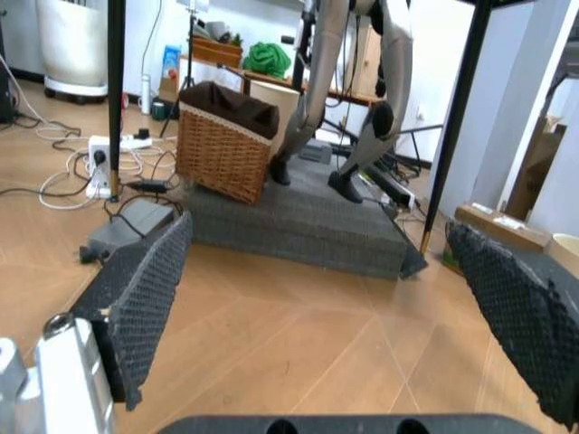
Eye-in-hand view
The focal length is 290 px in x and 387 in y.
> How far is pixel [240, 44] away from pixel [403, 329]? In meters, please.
1.962 meters.
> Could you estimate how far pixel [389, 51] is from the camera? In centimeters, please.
105.4 centimeters.
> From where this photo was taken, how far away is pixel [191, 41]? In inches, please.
74.0 inches.
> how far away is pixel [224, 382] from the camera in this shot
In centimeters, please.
60.4 centimeters.
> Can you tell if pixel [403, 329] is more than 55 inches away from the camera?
No.
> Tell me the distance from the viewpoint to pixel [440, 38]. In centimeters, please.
255.5 centimeters.
